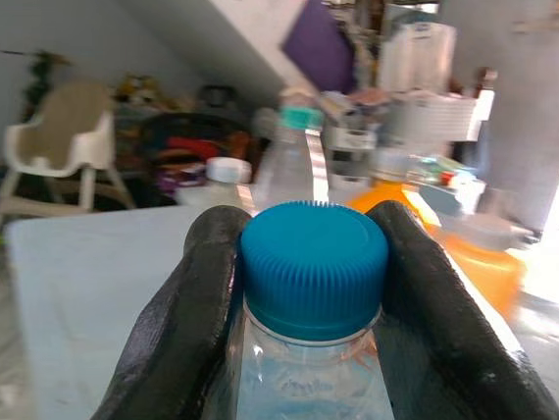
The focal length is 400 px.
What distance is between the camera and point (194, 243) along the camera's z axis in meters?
0.078

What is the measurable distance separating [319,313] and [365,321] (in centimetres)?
1.0

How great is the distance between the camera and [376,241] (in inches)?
3.09

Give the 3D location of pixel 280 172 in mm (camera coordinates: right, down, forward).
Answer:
(1, -32, 341)

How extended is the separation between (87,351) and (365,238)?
0.337 metres

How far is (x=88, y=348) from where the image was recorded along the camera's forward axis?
34.3 cm

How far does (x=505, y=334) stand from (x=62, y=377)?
34.1 cm

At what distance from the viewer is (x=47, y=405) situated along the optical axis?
285 millimetres

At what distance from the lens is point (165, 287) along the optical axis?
6.8cm

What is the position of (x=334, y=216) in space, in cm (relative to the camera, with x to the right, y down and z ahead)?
(1.2, 0.1, 8.5)

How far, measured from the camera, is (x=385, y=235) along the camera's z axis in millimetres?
84

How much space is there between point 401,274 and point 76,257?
0.495 m

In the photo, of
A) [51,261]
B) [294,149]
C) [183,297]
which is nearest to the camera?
[183,297]

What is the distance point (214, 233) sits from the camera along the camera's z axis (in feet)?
0.264

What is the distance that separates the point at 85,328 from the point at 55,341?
27 millimetres

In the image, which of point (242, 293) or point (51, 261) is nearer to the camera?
point (242, 293)

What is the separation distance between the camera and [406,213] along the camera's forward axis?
0.089 meters

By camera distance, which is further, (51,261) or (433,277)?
(51,261)

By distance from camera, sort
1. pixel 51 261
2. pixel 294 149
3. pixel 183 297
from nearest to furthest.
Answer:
pixel 183 297, pixel 294 149, pixel 51 261

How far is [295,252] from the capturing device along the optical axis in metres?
0.075

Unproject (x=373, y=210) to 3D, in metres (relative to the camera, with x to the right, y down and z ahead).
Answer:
(0.022, 0.000, 0.093)

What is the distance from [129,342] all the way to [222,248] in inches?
0.88

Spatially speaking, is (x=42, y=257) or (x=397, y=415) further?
(x=42, y=257)
